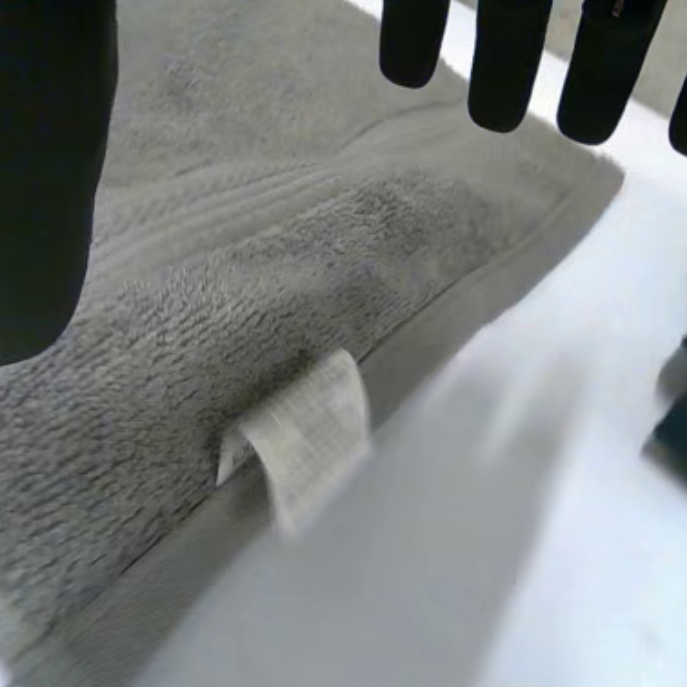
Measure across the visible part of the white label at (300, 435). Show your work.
Real size ≈ 3.2 cm
Endpoints: (264, 401), (348, 479)
Size in the image = √((348 − 264)² + (479 − 401)²) = 115 px
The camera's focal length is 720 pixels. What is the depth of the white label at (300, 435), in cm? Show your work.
Depth = focal length × real size / size in the image = 720 × 3.2 / 115 = 20.0 cm
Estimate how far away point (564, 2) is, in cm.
59.8
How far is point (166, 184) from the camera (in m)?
0.263
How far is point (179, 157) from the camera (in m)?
0.279
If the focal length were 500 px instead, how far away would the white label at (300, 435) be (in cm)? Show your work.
Depth = focal length × real size / size in the image = 500 × 3.2 / 115 = 13.9 cm
